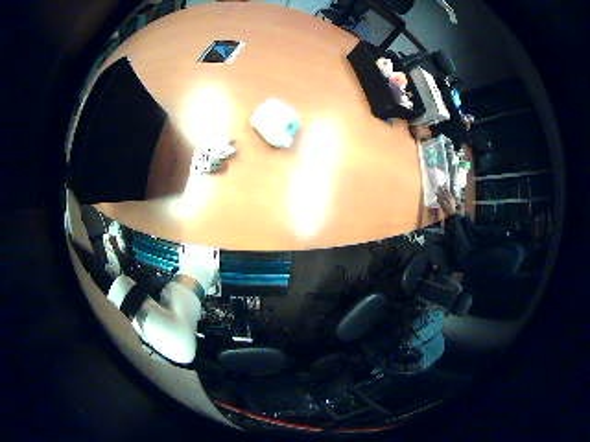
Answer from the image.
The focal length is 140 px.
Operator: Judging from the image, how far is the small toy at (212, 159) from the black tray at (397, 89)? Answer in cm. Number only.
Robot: 84.8
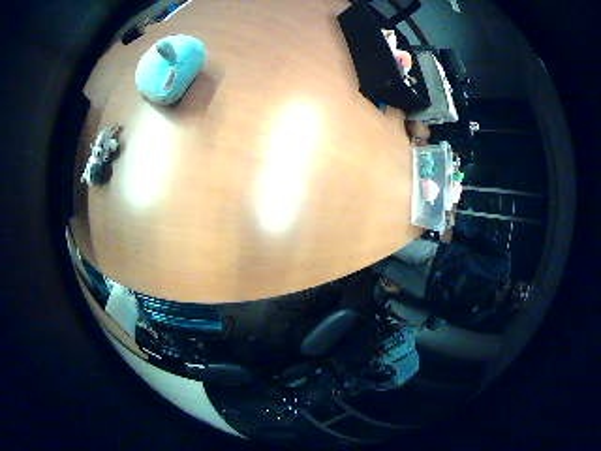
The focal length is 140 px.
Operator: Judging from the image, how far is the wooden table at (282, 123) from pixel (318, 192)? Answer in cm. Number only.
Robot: 16.2
